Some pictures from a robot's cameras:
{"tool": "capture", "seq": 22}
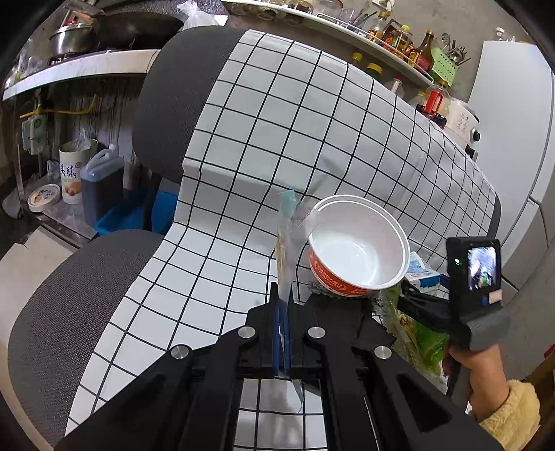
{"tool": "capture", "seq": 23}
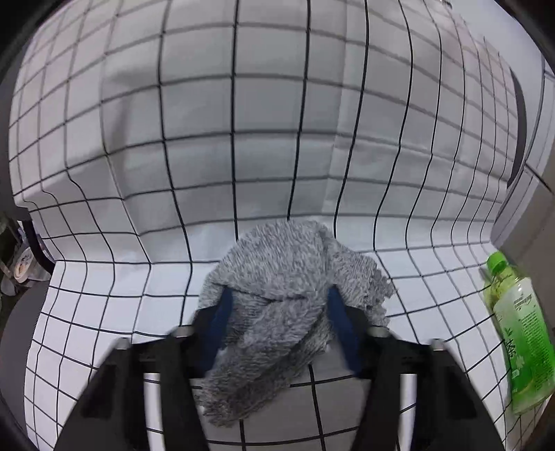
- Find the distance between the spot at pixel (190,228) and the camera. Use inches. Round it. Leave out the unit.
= 7
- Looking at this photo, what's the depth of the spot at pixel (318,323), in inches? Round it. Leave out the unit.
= 5
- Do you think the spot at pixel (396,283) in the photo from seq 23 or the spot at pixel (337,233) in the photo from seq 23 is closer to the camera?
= spot at pixel (396,283) in the photo from seq 23
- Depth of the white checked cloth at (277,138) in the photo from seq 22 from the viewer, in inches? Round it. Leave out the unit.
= 10
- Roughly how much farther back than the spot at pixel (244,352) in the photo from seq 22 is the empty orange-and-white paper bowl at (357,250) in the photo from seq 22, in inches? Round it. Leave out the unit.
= 10
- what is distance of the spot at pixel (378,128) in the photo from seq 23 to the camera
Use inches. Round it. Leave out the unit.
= 6
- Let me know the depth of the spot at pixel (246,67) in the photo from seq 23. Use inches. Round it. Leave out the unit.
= 4
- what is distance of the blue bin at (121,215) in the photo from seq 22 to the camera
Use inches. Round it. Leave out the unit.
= 27
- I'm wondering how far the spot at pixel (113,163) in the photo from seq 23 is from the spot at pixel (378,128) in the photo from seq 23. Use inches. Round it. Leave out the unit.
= 9
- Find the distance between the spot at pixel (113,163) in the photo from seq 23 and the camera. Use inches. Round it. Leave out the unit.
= 5
